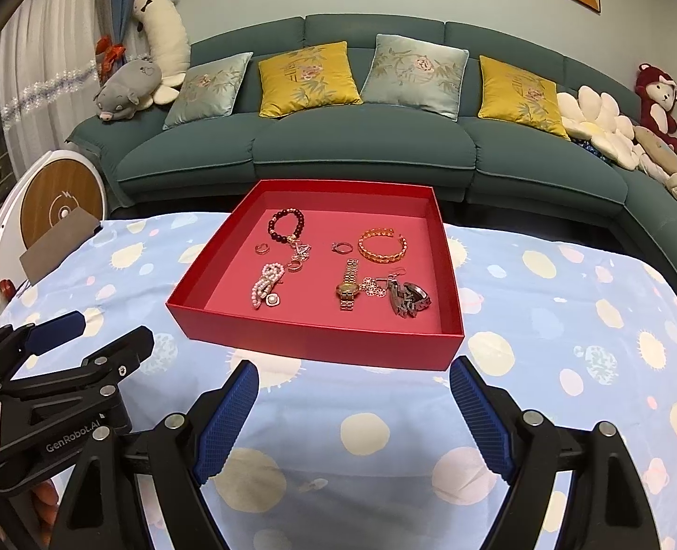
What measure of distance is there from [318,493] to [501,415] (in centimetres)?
14.6

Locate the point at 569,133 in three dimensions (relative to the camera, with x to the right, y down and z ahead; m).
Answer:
(0.980, -0.621, 0.832)

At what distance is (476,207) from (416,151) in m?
0.349

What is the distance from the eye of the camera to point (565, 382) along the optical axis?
0.617 feet

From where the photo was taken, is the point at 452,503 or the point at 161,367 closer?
the point at 452,503

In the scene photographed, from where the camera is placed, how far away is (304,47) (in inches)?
44.39

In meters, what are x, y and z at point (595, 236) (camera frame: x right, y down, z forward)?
(1.165, -0.184, 0.922)

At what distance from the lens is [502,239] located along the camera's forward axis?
0.344m

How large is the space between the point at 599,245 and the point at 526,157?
2.192ft

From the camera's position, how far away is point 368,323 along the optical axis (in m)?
0.257

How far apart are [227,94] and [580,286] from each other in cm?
139.2

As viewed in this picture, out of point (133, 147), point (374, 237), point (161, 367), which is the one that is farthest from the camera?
point (133, 147)

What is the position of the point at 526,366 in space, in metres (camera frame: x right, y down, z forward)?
(0.165, 0.080, 0.208)

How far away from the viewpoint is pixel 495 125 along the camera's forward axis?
2.803 feet

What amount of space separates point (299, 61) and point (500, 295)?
124.9 centimetres

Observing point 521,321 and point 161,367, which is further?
point 521,321

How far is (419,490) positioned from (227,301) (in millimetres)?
243

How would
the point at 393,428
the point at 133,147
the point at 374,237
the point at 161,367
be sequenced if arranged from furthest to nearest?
the point at 133,147
the point at 374,237
the point at 161,367
the point at 393,428

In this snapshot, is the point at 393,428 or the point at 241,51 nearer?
the point at 393,428

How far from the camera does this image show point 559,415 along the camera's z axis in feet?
0.545

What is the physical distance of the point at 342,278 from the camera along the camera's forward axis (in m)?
0.304

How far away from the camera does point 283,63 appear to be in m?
1.012

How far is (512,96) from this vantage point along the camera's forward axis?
34.25 inches
